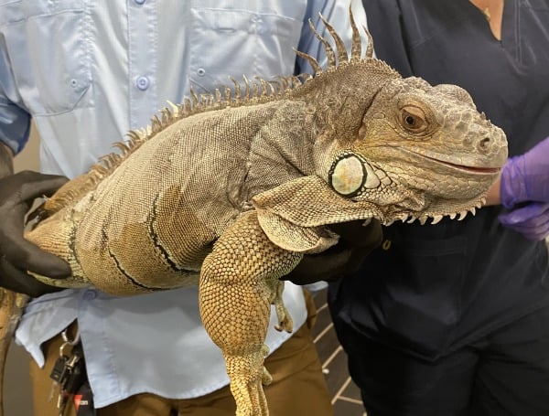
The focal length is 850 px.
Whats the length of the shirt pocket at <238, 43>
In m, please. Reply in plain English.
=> close to 0.127 m
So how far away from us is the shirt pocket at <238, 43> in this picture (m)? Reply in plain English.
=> Roughly 0.966 m from the viewpoint.
